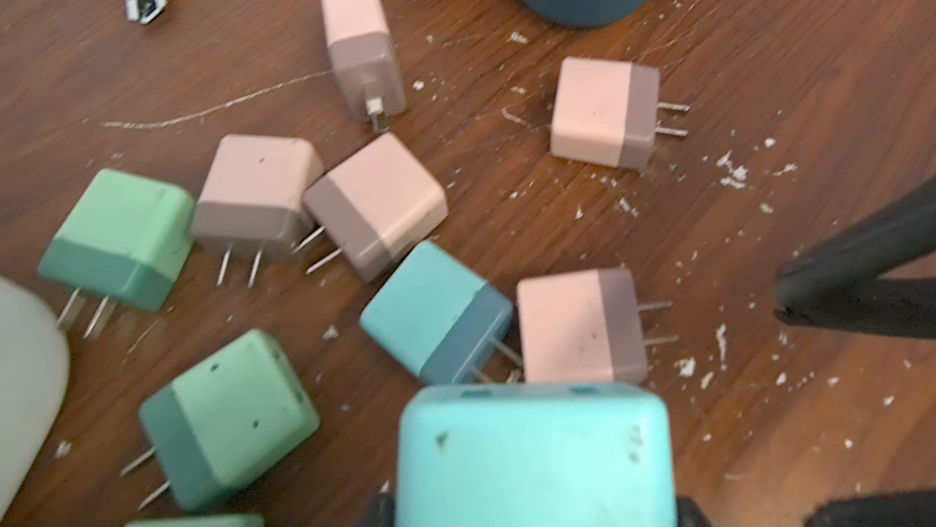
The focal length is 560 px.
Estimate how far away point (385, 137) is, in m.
0.242
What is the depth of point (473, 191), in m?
0.261
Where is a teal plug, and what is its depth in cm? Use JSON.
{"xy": [232, 417], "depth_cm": 19.6}
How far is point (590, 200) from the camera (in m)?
0.262
